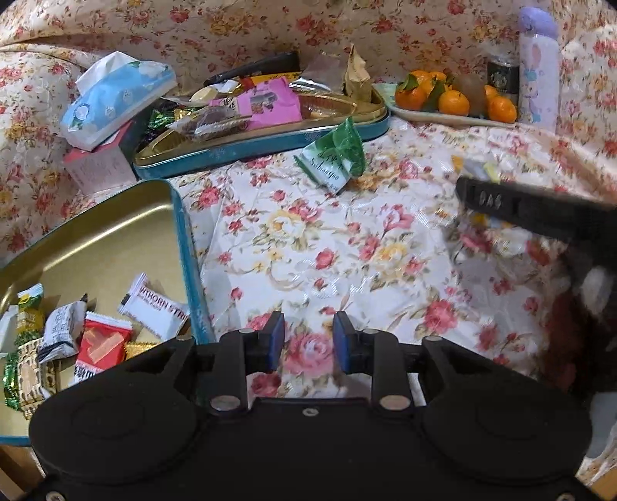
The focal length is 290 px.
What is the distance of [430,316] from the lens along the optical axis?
0.538 ft

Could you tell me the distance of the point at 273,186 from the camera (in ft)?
0.829

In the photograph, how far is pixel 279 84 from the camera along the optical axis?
0.287 metres

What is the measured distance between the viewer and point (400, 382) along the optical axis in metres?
0.068

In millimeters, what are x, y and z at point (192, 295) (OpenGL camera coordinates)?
(-70, -26, -157)

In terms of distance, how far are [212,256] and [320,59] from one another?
31.4 cm

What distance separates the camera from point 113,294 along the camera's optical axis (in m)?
0.197

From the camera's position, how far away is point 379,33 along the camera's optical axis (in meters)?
0.315

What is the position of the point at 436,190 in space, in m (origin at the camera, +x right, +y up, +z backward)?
(0.109, 0.053, -0.231)

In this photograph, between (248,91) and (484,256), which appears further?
(248,91)

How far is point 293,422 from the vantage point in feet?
0.180

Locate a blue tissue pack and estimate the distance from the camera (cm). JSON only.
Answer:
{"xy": [115, 96], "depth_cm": 24.9}

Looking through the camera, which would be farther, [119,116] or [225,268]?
[119,116]

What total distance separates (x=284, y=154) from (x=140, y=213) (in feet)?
0.514

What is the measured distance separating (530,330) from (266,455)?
183mm

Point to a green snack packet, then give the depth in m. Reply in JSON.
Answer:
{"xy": [335, 158], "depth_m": 0.233}

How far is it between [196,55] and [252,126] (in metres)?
0.221

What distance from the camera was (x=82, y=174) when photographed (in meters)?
0.271

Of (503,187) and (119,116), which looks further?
(119,116)
